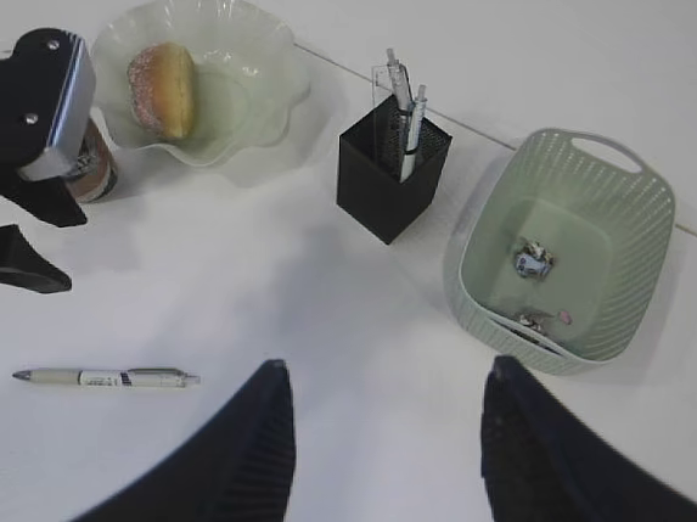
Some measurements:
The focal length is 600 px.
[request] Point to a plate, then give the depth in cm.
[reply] (200, 78), 66.7 centimetres
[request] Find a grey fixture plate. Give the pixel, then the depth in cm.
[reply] grey fixture plate not visible
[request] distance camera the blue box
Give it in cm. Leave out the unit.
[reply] no blue box in this image
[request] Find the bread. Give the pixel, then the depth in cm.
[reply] (164, 88), 58.4 centimetres
